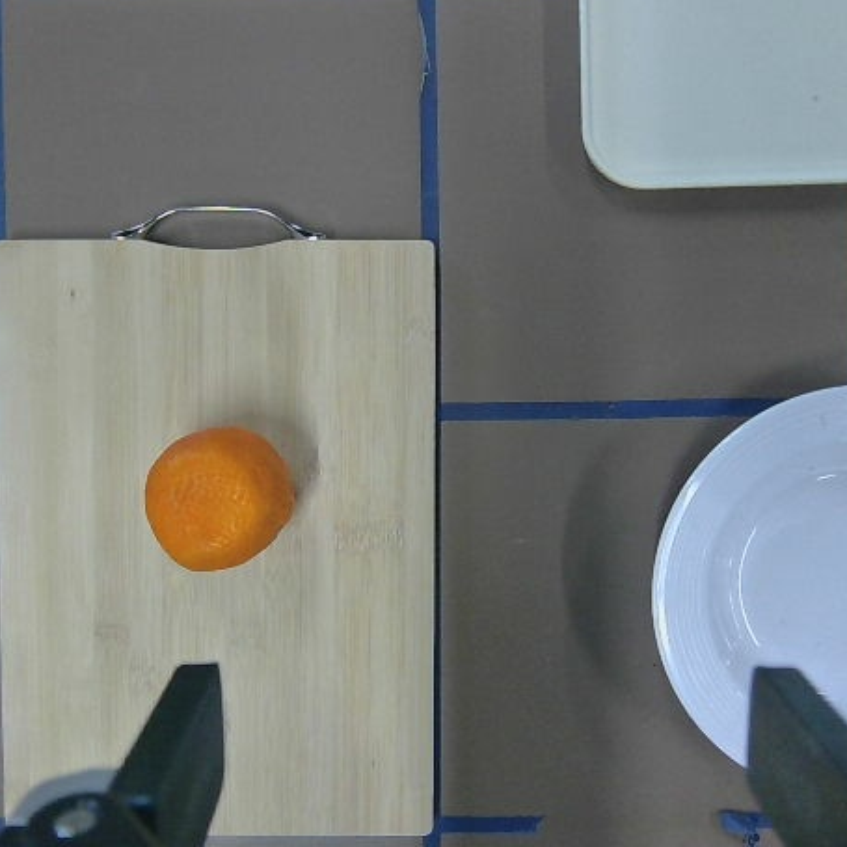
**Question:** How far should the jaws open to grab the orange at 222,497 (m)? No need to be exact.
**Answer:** 0.07 m

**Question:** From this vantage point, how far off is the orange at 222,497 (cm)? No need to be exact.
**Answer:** 42 cm

